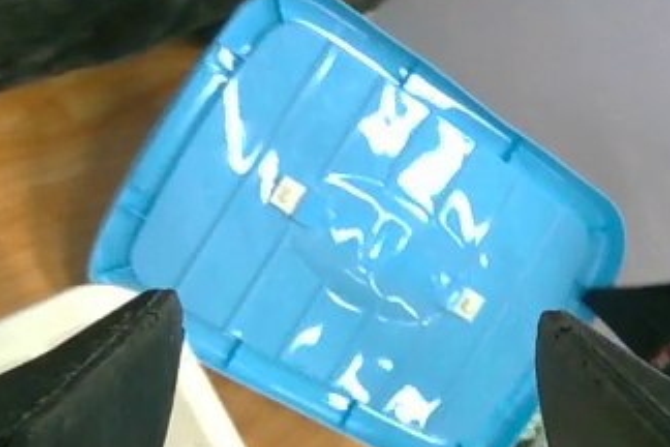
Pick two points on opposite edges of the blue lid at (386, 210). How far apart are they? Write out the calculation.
Real size ≈ 22.8 cm
Edge pixels: (262, 391), (466, 94)
Size in the image = sqrt((466 - 262)^2 + (391 - 94)^2) = 360 px
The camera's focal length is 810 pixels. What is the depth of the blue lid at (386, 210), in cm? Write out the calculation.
Depth = focal length * real size / size in the image = 810 * 22.8 / 360 = 51.3 cm
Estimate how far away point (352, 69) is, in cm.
49.7
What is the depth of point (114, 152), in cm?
56.9
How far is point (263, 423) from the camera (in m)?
0.601
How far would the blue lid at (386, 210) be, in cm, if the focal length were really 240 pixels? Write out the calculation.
Depth = focal length * real size / size in the image = 240 * 22.8 / 360 = 15.2 cm
